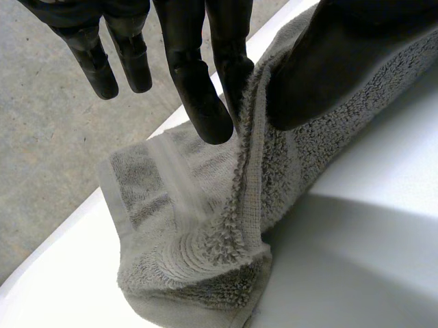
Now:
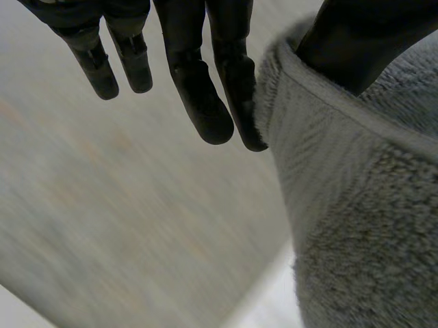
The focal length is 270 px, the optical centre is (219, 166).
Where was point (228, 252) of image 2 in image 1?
[64, 161]
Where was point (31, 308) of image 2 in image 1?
out of view
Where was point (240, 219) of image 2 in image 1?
[77, 133]
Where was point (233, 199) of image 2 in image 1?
[69, 114]
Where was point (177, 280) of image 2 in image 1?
[7, 183]
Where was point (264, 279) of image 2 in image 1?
[98, 186]
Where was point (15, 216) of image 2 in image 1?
out of view
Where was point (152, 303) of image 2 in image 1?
out of view
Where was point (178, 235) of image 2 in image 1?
[8, 141]
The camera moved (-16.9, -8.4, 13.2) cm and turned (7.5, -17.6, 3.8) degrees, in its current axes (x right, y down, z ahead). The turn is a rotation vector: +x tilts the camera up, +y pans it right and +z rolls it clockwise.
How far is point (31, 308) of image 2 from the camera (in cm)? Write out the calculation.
In image 1: out of view, so can't triangulate
Depth: about 47.2 cm
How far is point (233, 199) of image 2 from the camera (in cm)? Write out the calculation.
In image 1: (69, 114)
Lens distortion: small
Corrected for the turn = (69, 114) rotated by (-7.5, 17.6, -3.8) degrees = (164, 160)
Disparity in x = 164 - 233 = -69 px
Pixels from centre = 164 - 219 = -55 px
Depth = (focal length * move right - pixels from centre * move ahead) / disparity = (270 * (-16.9) - (-55) * 13.2) / (-69) = (-4563 - (-726)) / (-69) = -3837 / (-69) = 55.6 cm
